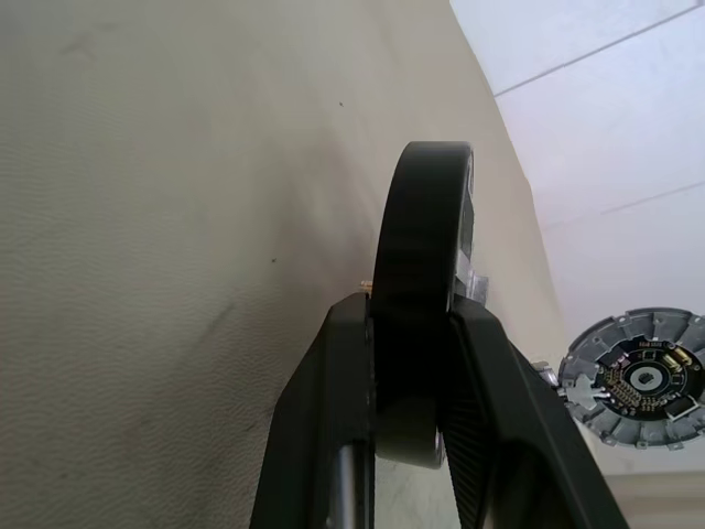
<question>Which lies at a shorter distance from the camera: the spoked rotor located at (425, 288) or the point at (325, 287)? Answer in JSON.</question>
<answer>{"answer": "spoked rotor located at (425, 288)"}</answer>
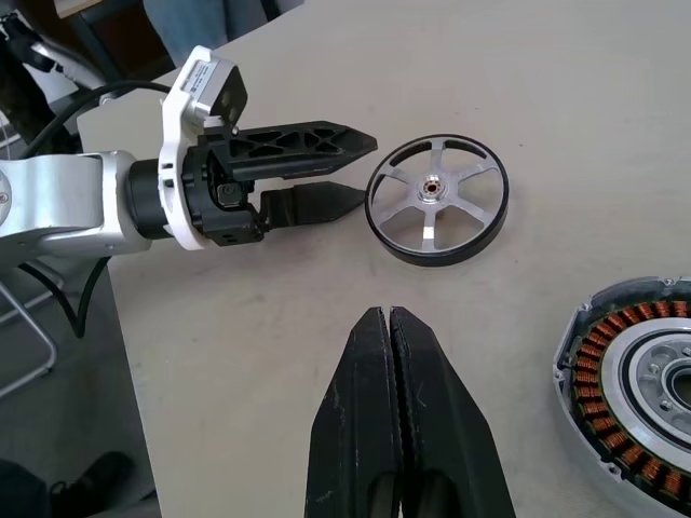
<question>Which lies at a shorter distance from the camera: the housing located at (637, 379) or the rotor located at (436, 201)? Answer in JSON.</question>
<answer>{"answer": "housing"}</answer>
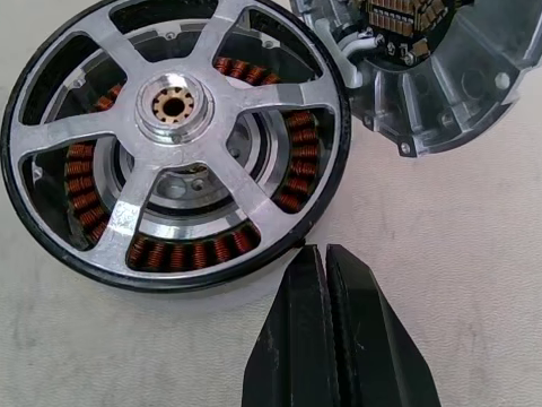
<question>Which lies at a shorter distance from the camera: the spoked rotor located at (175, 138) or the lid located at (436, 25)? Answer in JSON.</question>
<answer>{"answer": "lid"}</answer>
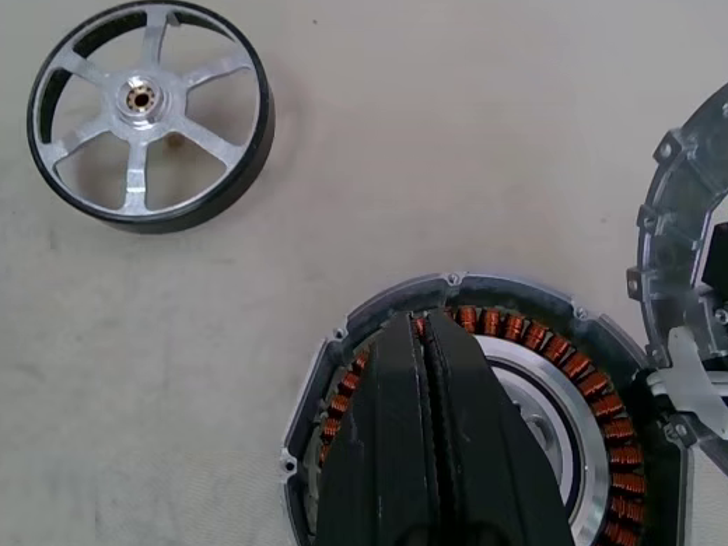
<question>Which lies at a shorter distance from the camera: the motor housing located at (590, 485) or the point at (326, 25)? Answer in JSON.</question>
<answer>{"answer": "motor housing located at (590, 485)"}</answer>
